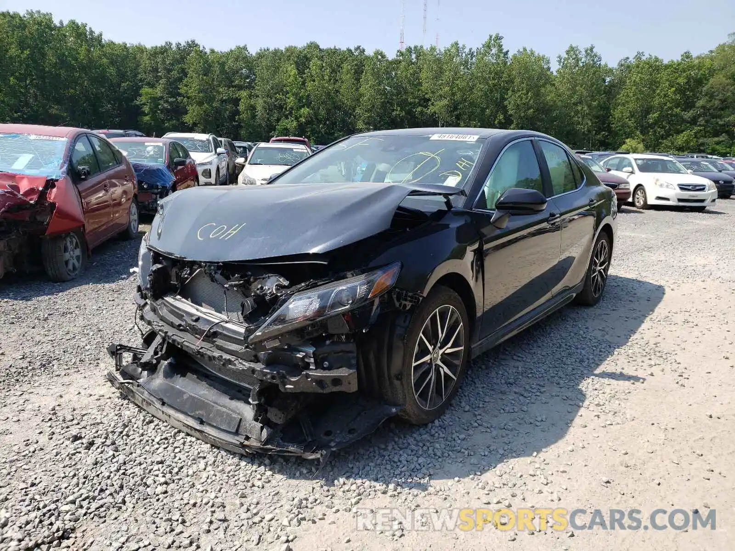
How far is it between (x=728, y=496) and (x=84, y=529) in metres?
3.06

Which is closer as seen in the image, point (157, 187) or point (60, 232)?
point (60, 232)

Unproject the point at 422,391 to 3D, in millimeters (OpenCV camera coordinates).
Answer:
(324, 683, 3180)

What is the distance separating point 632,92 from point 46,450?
2438 inches

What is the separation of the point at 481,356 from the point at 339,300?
2.12 metres

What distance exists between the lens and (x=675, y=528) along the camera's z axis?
8.16 ft

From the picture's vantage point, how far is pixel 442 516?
252 centimetres

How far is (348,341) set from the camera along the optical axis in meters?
2.67

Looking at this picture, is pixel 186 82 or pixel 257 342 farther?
pixel 186 82

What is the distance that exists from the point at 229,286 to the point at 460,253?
4.53ft

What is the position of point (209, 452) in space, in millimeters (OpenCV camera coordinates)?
(-863, 966, 2959)

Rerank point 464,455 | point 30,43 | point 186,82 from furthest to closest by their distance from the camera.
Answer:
point 186,82
point 30,43
point 464,455

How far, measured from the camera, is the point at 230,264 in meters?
2.93

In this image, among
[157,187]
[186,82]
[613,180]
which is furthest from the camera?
[186,82]

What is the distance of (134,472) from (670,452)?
116 inches

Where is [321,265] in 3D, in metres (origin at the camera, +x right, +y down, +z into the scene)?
(-0.24, -0.05, 2.81)

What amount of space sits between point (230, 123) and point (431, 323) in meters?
63.3

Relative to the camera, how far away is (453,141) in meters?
4.11

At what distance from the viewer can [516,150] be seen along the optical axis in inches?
167

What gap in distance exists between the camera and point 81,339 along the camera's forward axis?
4547mm

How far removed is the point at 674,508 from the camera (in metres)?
2.62

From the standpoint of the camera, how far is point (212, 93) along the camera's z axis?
60.1m

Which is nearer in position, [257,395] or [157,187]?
[257,395]
